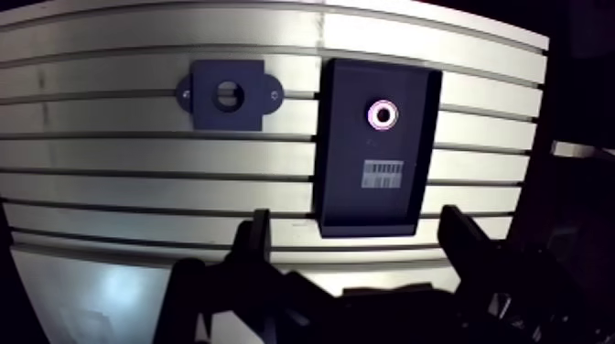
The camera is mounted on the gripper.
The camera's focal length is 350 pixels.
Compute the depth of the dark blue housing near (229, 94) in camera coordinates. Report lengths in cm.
About 37.3 centimeters

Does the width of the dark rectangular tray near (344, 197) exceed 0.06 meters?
Yes

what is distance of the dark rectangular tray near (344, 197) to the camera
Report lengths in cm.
About 42.8 centimeters

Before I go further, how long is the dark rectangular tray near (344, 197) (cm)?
About 20.8 centimeters

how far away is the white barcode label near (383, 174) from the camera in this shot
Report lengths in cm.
About 42.1 centimeters

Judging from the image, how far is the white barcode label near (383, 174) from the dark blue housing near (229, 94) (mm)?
About 206 millimeters

